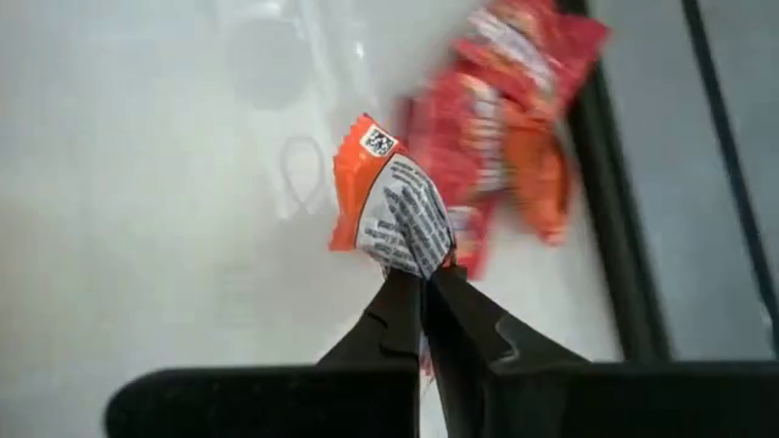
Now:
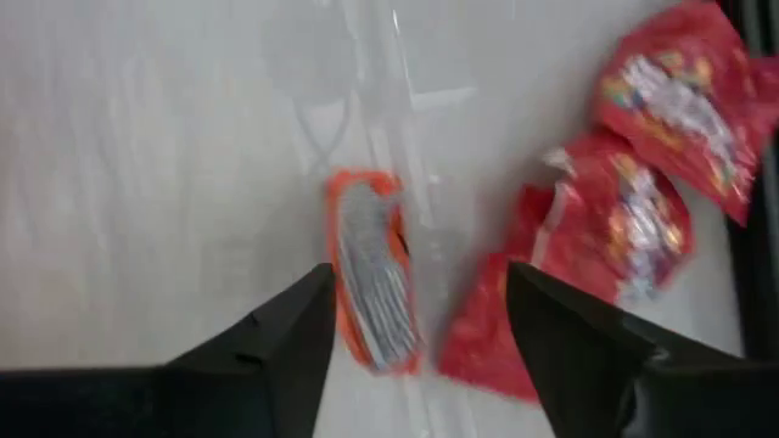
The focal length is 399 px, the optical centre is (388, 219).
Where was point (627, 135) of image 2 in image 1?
[477, 63]
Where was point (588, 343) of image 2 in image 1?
on the gripper
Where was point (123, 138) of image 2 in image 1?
[102, 73]
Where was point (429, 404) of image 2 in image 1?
[345, 275]
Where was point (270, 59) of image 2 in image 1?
[214, 18]
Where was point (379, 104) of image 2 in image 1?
[297, 50]
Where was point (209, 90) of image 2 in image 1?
[168, 40]
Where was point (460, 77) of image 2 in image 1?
[358, 31]
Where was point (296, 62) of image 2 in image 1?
[233, 21]
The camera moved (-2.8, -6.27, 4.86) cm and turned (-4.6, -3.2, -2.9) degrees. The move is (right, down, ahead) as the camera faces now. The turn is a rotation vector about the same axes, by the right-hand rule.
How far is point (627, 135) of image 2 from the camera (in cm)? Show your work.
Same point in image 1: (477, 63)
Lens distortion: small
Without the rotation = (477, 63) rotated by (4.6, 3.2, 2.9) degrees = (513, 28)
Disparity in x = 513 − 627 = -114 px
Pixels from centre = 513 − 388 = 125 px
Depth = (focal length × move right − pixels from centre × move ahead) ÷ disparity = (399 × (-2.8) − 125 × 4.86) ÷ (-114) = (-1117.2 − 607.5) ÷ (-114) = -1724.7 ÷ (-114) = 15.1 cm
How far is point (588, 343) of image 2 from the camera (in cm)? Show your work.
Same point in image 1: it moves with the camera, so can't triangulate
Depth ≈ 7.1 cm
